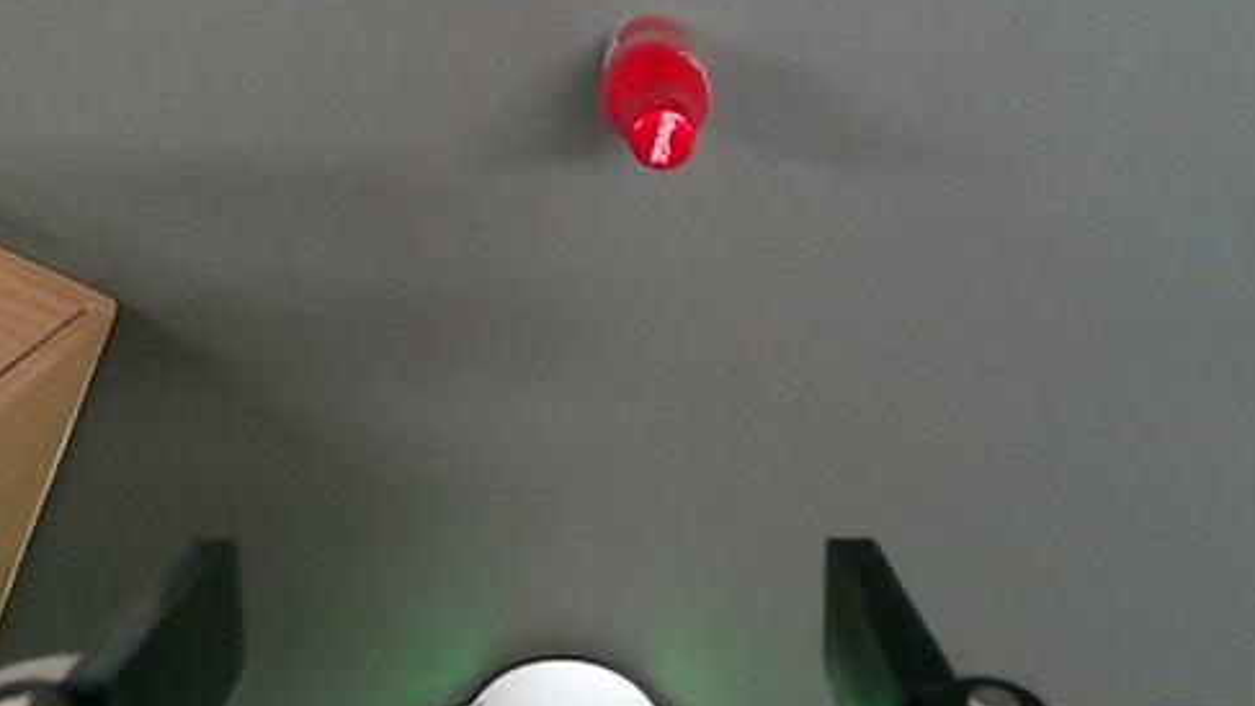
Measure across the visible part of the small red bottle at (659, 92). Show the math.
Real size ≈ 5.1 cm
Opposite edges: (601, 92), (709, 92)
Apparent size = 709 - 601 = 108 px
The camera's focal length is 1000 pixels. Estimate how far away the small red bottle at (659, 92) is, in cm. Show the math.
Depth = focal length * real size / apparent size = 1000 * 5.1 / 108 = 47.2 cm
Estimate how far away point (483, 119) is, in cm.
60.0
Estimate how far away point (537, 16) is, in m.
0.58
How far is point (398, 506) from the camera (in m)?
0.69
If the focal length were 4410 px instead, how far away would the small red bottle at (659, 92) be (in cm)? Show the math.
Depth = focal length * real size / apparent size = 4410 * 5.1 / 108 = 208.2 cm
